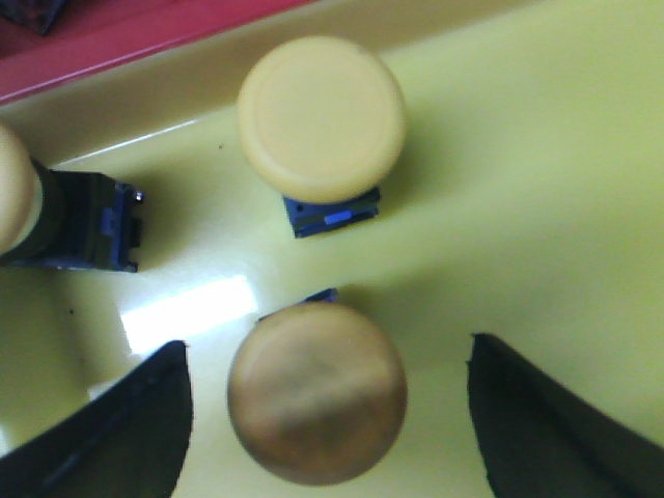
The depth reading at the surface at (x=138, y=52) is 16.3 centimeters.
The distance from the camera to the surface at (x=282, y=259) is 18.7 centimeters.
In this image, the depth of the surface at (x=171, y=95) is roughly 18.0 centimeters.
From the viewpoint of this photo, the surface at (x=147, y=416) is 8.9 centimeters away.
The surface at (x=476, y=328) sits 18.5 centimeters from the camera.
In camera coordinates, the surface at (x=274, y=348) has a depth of 10.8 centimeters.
